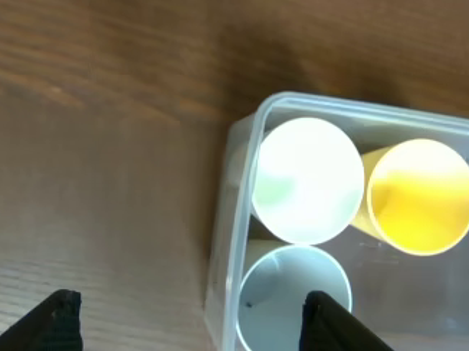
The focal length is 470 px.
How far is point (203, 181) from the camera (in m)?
0.37
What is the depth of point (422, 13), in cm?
40.6
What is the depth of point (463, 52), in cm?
41.4
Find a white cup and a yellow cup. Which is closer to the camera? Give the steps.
White cup: at (310, 184), depth ≈ 29.9 cm
Yellow cup: at (417, 209), depth ≈ 33.5 cm
Compare the depths: 29.9 < 33.5
Answer: white cup
